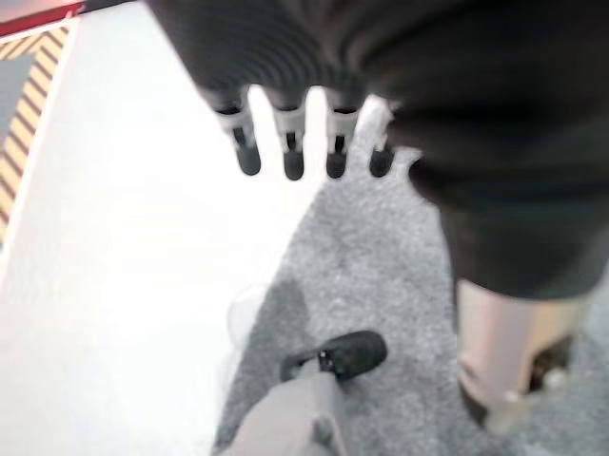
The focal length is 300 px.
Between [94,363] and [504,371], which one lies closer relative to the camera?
[504,371]

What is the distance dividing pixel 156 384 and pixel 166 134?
0.578 meters

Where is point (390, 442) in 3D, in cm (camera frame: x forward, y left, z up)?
(50.3, -13.6, -33.6)

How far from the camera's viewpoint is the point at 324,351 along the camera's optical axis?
0.511 metres

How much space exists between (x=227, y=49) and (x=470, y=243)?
0.236 ft

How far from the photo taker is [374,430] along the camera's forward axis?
0.513 meters

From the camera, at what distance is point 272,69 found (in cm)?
8.0

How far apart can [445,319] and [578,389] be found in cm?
24.1

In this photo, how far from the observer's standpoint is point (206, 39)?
0.069 m

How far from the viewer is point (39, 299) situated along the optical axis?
641mm

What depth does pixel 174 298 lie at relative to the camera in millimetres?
618

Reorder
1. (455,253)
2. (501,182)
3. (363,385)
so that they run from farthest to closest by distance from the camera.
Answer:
(363,385) > (455,253) > (501,182)

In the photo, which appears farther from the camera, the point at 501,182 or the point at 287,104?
the point at 287,104

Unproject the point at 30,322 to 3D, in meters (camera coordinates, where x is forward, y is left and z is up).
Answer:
(0.626, 0.592, -0.166)

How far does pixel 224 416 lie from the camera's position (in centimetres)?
54.2

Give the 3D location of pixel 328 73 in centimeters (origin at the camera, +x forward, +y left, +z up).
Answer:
(8.0, -0.5, 4.6)

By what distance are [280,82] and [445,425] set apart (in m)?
0.599

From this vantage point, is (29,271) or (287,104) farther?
(29,271)

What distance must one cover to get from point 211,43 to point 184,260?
0.628 meters

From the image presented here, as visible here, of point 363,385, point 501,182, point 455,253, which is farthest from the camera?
point 363,385

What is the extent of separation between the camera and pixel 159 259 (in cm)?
64.7

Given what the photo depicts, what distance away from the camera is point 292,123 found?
0.131 m

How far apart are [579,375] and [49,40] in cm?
155.9
